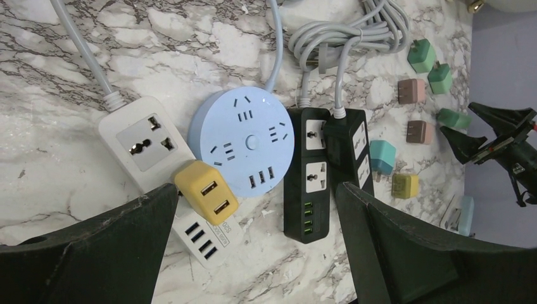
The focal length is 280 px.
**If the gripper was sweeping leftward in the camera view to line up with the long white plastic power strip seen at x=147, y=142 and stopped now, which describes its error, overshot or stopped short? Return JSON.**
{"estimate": "stopped short"}

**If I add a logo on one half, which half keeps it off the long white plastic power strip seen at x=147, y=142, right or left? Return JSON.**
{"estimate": "right"}

